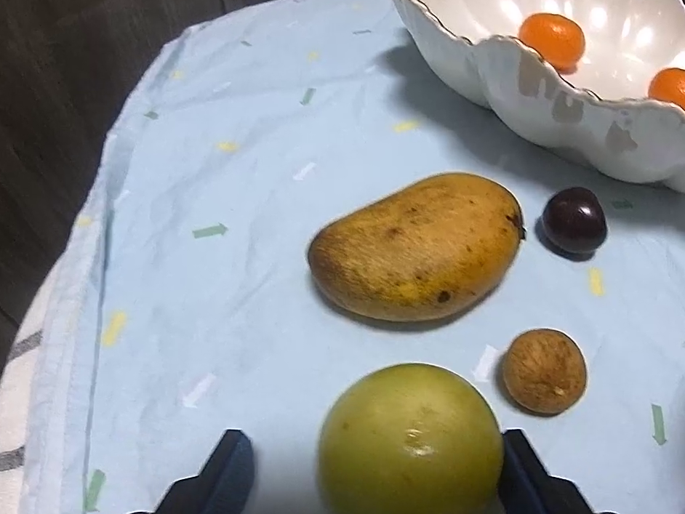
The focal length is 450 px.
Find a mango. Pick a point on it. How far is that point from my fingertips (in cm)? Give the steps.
Where the fingertips would meet: pixel (371, 437), depth ≈ 13.1 cm
Mango: pixel (423, 252), depth ≈ 13.3 cm
Forward = object depth − fingertip depth = 13.3 − 13.1 = 0.2 cm
Right of the fingertips ≈ 1.6 cm
Down from the fingertips ≈ -5.6 cm
Straight-line distance = √(forward² + right² + down²) = √(0.2² + 1.6² + (-5.6)²) = 5.8 cm
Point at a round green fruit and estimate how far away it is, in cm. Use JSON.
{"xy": [411, 443], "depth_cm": 9.1}
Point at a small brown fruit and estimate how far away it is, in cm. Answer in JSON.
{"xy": [545, 371], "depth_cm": 12.2}
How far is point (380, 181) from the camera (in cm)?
19.3
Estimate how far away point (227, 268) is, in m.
0.166
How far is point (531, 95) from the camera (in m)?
0.153
